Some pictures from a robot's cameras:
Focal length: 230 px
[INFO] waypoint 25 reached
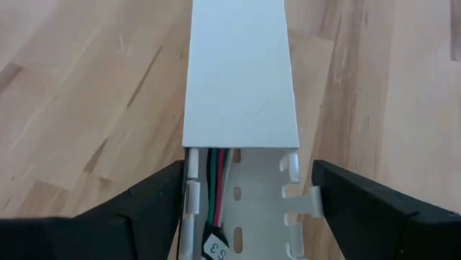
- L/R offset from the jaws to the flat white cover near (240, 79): 0.7 cm left
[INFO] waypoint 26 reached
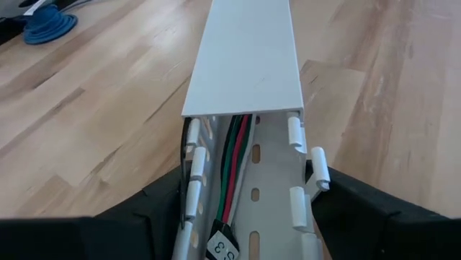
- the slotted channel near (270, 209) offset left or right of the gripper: 0.9 cm right
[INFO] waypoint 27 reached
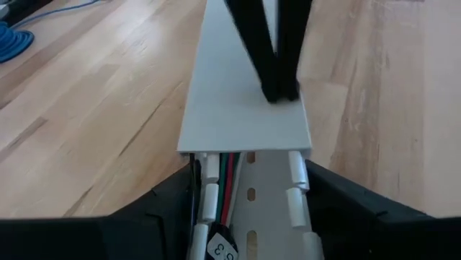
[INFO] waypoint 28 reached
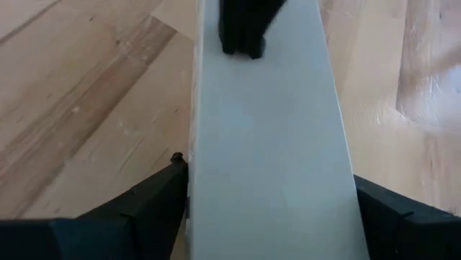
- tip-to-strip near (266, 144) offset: 0.1 cm right, 2.5 cm up, 2.6 cm back
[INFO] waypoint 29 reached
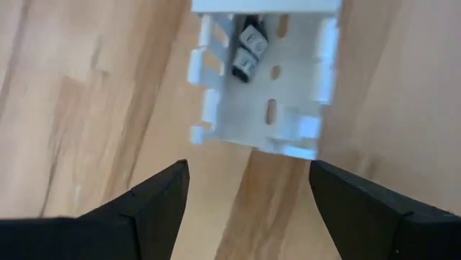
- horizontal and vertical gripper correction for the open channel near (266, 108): 0.9 cm right, 2.4 cm up
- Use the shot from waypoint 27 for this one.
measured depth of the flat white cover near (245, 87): 10.5 cm
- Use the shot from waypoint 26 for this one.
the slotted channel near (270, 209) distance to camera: 11.6 cm
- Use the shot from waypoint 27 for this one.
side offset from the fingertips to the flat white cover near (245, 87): 0.4 cm left
